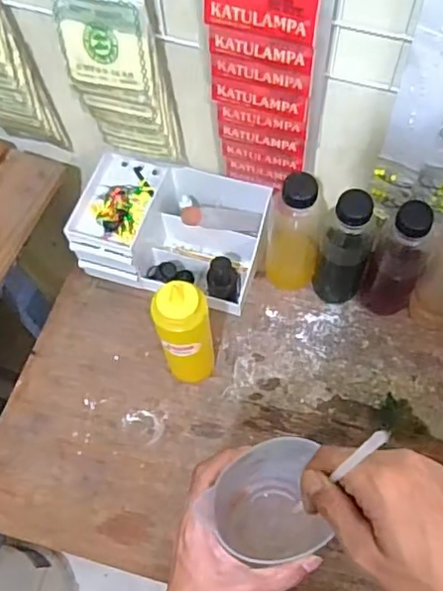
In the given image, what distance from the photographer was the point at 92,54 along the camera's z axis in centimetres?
62.3

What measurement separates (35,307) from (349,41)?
1.895 feet

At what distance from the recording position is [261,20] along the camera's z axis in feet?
1.757

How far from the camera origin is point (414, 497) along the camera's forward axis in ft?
1.077

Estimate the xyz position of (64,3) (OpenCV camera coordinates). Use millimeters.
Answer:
(-145, -271, 604)

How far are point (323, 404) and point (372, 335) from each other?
118mm

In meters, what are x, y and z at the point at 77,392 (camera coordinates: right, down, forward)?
(-0.182, 0.125, 0.769)

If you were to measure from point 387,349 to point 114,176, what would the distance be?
1.410 feet

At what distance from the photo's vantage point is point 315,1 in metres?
0.507

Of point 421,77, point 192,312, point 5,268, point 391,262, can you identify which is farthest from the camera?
point 5,268

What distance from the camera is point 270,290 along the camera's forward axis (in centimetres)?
83.0

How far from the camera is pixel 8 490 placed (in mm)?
716

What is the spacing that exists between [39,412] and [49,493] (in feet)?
0.341

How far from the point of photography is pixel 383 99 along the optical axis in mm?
617

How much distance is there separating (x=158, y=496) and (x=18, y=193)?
42.8cm

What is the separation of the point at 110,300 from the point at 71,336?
70 mm

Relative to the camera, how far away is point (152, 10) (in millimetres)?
611

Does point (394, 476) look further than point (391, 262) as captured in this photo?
No

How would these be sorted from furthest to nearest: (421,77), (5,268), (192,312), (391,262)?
(5,268) → (391,262) → (192,312) → (421,77)

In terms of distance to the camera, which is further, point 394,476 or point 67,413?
point 67,413

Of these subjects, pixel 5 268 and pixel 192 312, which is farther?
pixel 5 268

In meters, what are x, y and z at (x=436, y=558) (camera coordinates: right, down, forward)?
(0.120, 0.147, 0.313)

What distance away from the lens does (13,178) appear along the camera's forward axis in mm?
827
